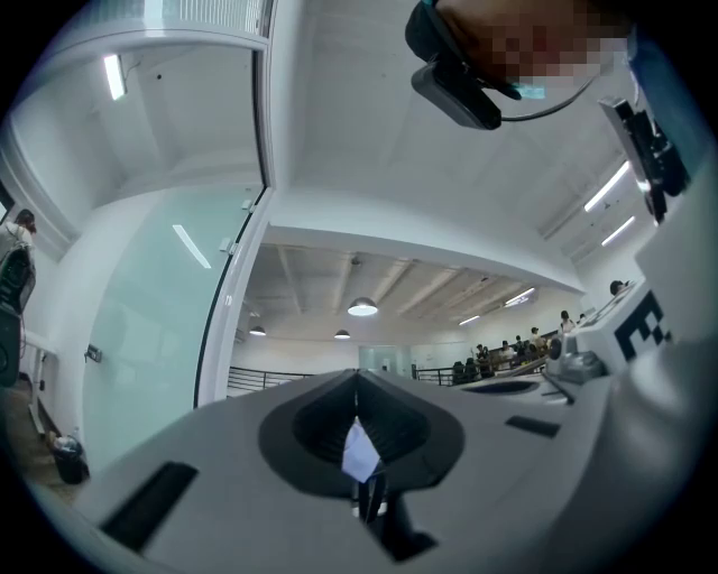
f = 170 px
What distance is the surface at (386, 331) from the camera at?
Depth: 243.7 in.
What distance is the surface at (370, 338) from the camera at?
Depth: 234.2 in.
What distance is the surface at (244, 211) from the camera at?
Depth: 33.7 in.
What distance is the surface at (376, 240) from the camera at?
Depth: 51.5 in.
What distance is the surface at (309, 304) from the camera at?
Depth: 217.8 in.
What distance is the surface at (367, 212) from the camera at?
Depth: 56.2 in.
